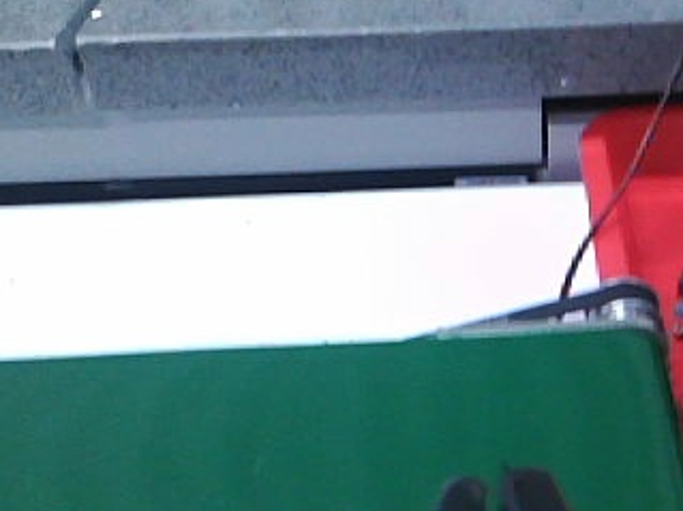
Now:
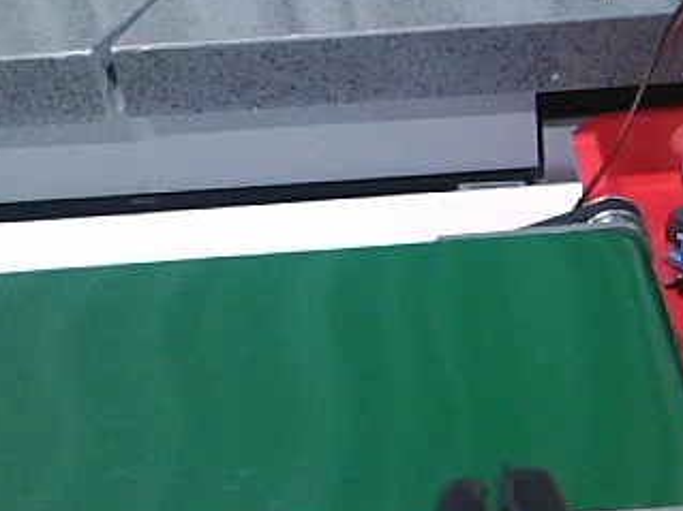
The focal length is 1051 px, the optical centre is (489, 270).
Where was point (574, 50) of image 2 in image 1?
[586, 55]
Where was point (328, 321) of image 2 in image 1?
[319, 449]
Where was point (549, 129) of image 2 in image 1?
[554, 126]
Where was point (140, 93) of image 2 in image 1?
[109, 86]
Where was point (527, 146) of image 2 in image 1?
[530, 141]
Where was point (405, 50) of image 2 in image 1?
[401, 49]
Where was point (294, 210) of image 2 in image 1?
[279, 206]
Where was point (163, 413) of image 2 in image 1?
out of view
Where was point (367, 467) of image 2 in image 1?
out of view
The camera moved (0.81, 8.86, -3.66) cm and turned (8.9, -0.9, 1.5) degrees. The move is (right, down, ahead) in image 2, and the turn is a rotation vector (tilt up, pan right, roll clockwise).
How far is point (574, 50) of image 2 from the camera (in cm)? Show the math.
Match in image 1: (586, 55)
Lens distortion: small
Without the rotation = (586, 55) rotated by (-8.9, 0.9, -1.5) degrees = (597, 218)
Disparity in y = 218 - 50 = 168 px
Pixels from centre = 218 - 270 = -52 px
Depth = (focal length * move down - pixels from centre * move ahead) / disparity = (1051 * 8.86 - (-52) * (-3.66)) / 168 = (9311.86 - 190.32) / 168 = 9121.54 / 168 = 54.3 cm
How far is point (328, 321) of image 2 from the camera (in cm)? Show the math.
Match in image 1: (319, 449)
Lens distortion: small
Without the rotation = (319, 449) rotated by (-8.9, 0.9, -1.5) degrees = (337, 627)
Disparity in y = 627 - 321 = 306 px
Pixels from centre = 627 - 270 = 357 px
Depth = (focal length * move down - pixels from centre * move ahead) / disparity = (1051 * 8.86 - 357 * (-3.66)) / 306 = (9311.86 - (-1306.62)) / 306 = 10618.48 / 306 = 34.7 cm
